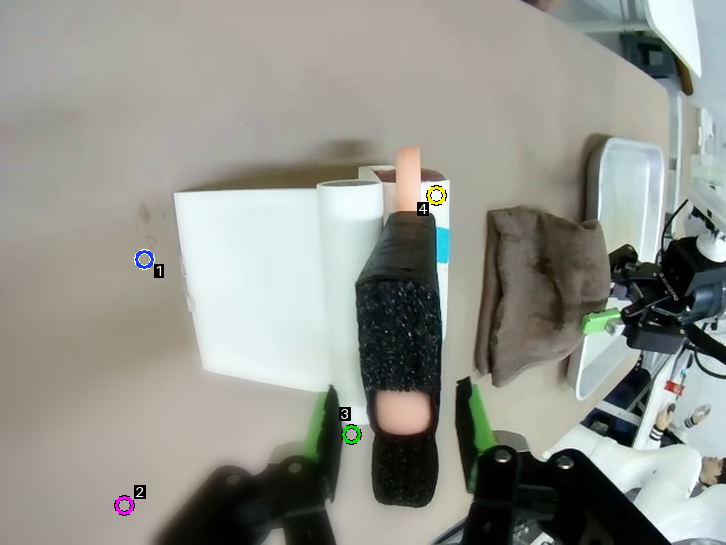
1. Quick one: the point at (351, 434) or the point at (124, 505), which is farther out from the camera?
the point at (351, 434)
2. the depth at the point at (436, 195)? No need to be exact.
0.19 m
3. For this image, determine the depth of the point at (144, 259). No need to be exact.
0.19 m
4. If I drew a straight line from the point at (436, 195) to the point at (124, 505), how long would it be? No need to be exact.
0.27 m
